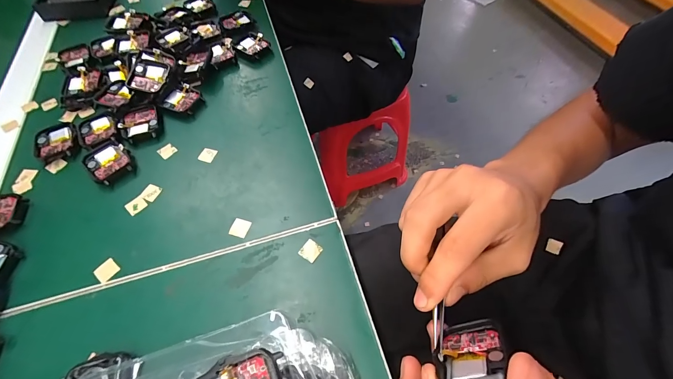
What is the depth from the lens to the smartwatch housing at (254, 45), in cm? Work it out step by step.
Edge pixels: (238, 52), (262, 34)
Real size across the view: about 3.9 cm
Size in the image = sqrt((262 - 238)^2 + (52 - 34)^2) = 30 px
Focal length: about 290 px
Distance from the camera = focal length * real size / size in the image = 290 * 3.9 / 30 = 37.7 cm
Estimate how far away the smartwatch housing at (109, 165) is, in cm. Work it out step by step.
Edge pixels: (90, 175), (130, 151)
Real size across the view: about 4.5 cm
Size in the image = sqrt((130 - 90)^2 + (175 - 151)^2) = 47 px
Distance from the camera = focal length * real size / size in the image = 290 * 4.5 / 47 = 27.8 cm
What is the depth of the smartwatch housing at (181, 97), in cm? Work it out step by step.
Edge pixels: (160, 101), (204, 101)
Real size across the view: about 5.0 cm
Size in the image = 204 - 160 = 44 px
Distance from the camera = focal length * real size / size in the image = 290 * 5.0 / 44 = 33.0 cm
